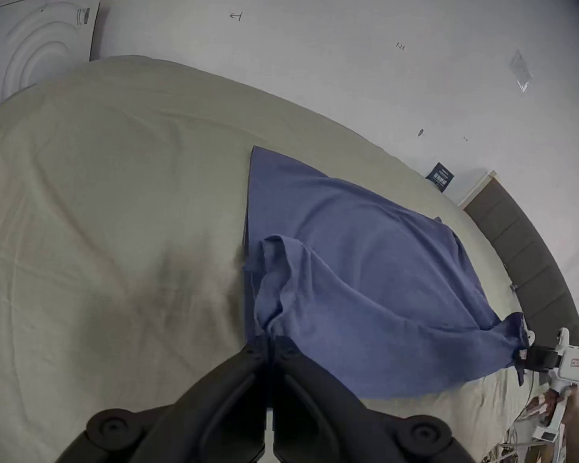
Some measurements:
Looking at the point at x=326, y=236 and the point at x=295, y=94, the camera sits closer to the point at x=326, y=236.
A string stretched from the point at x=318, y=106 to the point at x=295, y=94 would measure 0.112 m.
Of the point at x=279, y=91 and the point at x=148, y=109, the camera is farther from the point at x=279, y=91.
